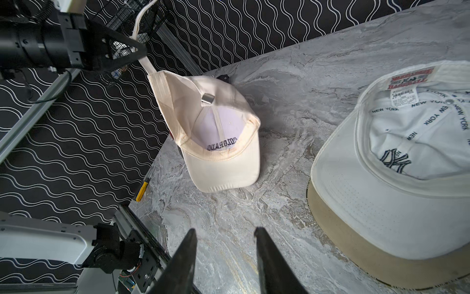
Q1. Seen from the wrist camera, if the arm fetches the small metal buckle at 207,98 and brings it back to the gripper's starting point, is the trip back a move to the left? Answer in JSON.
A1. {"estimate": "no"}

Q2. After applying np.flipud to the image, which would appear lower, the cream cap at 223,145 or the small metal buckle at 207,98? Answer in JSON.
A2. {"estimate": "the small metal buckle"}

